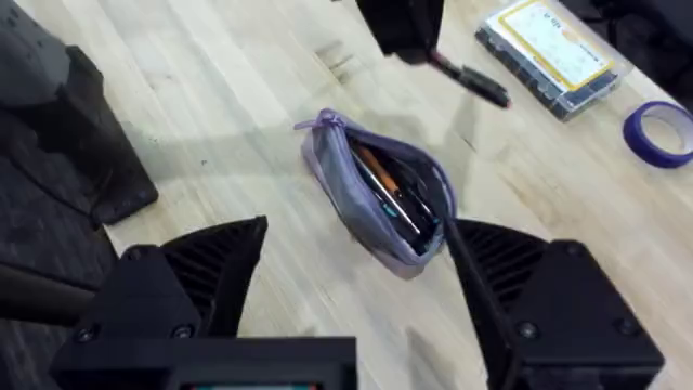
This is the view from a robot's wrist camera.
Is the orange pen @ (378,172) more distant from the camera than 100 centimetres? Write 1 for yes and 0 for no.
0

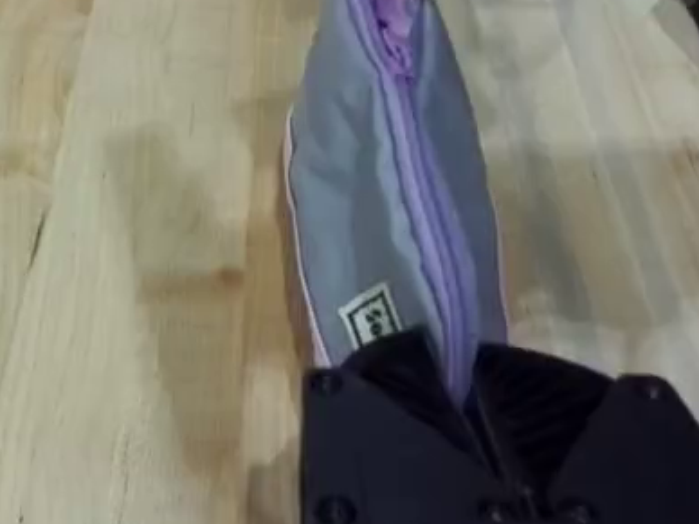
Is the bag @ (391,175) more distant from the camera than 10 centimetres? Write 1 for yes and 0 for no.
1

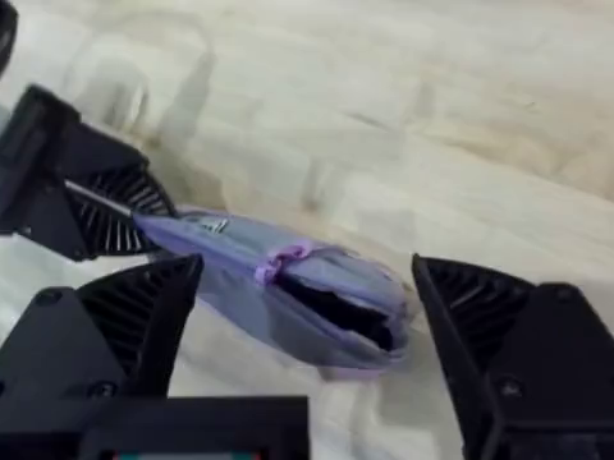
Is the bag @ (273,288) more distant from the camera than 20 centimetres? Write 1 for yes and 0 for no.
1

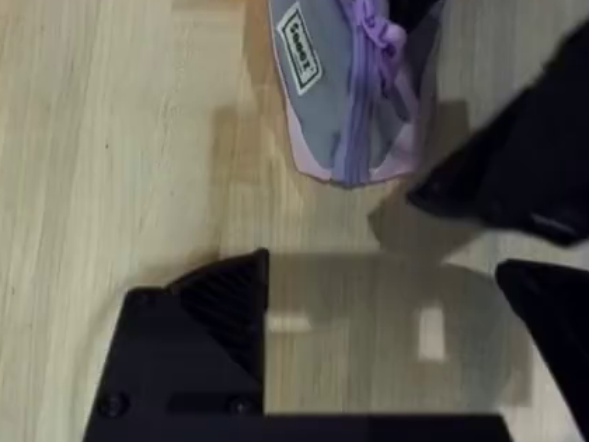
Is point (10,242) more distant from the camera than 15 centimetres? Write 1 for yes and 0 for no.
1

